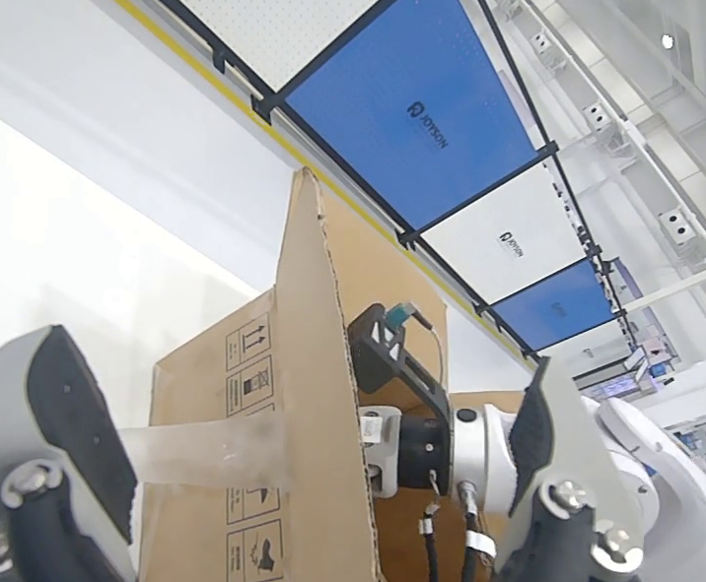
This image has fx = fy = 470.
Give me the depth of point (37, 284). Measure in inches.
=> Approximately 14.8 in
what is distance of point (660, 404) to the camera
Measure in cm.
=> Approximately 530.8 cm
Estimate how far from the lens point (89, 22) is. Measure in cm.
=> Approximately 170.8 cm
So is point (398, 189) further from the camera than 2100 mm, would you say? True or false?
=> True
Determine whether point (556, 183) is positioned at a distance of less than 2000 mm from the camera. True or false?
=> False
